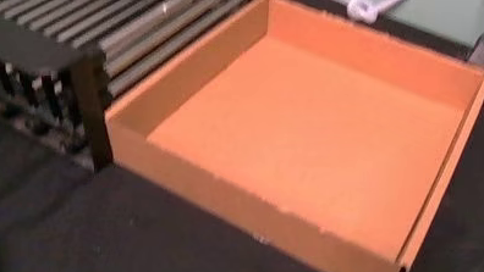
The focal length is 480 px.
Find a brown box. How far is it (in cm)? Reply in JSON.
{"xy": [315, 129], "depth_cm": 35.5}
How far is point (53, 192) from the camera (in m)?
0.296
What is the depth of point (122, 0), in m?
0.444
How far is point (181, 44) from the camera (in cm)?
34.5
